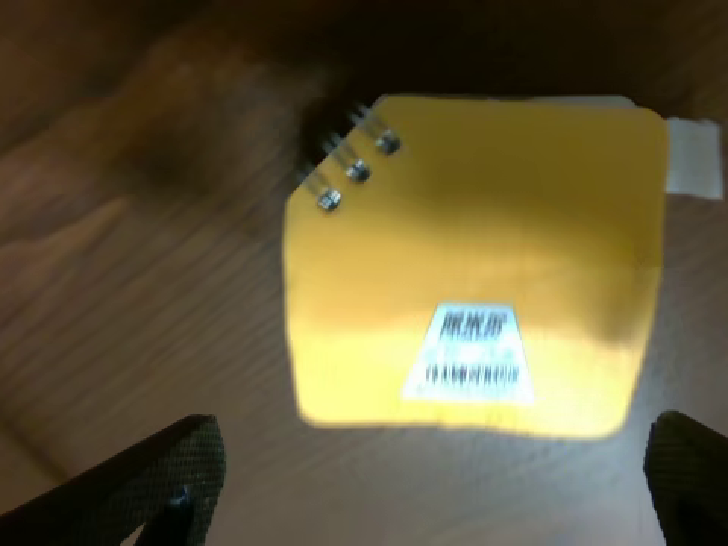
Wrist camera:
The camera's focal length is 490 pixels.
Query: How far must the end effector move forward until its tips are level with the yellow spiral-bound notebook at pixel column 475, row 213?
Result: 2.3 cm
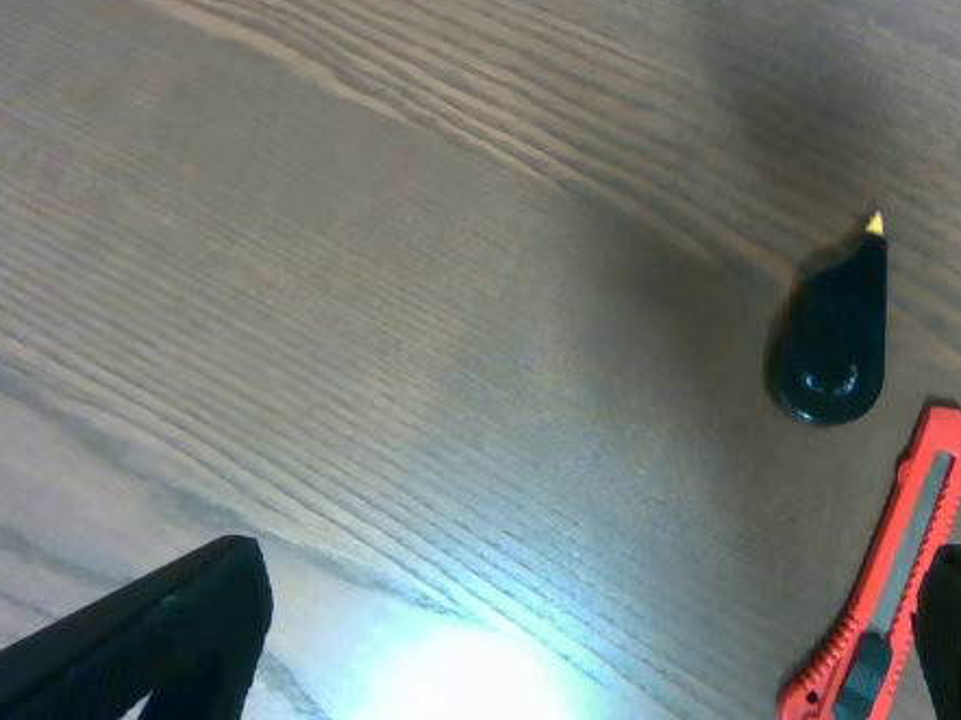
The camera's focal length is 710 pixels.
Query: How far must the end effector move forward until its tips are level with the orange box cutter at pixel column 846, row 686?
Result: 11.4 cm
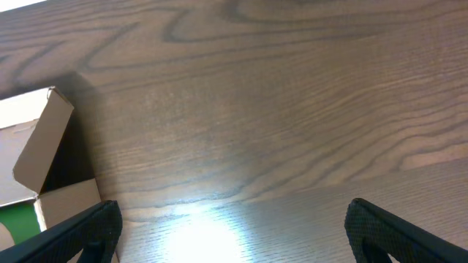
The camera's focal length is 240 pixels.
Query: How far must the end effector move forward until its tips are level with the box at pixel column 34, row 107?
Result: 21.9 cm
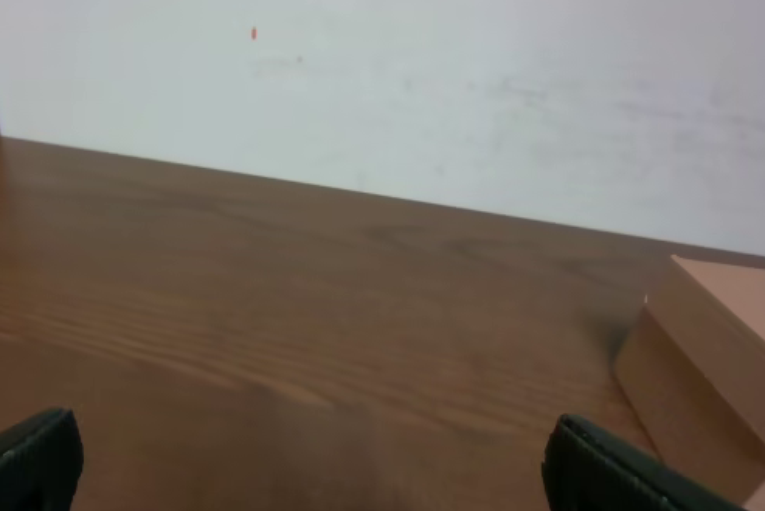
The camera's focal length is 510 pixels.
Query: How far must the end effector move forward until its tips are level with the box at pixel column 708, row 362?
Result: 15.5 cm
